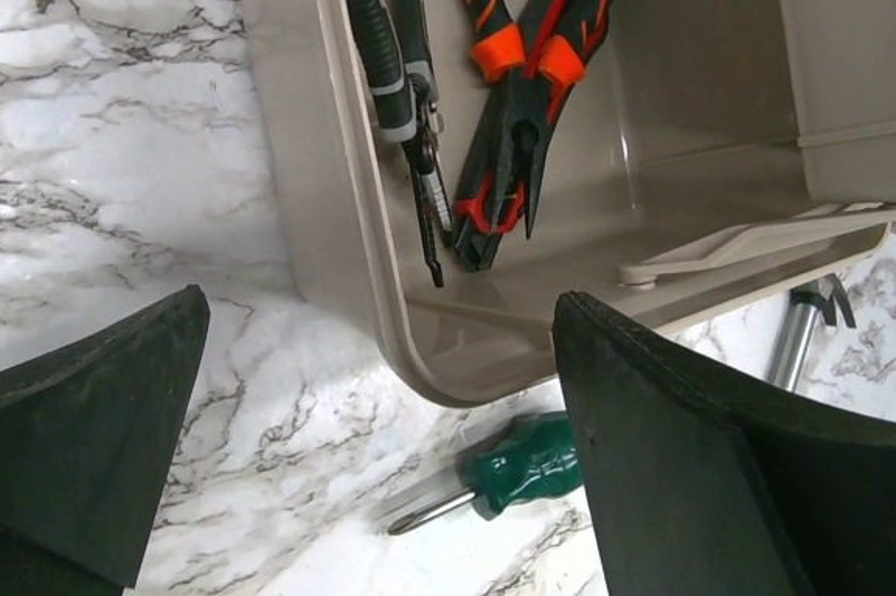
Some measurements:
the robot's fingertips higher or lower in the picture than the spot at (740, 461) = higher
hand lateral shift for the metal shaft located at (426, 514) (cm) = right: 1.4
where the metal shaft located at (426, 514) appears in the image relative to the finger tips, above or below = below
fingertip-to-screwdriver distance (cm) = 13.7
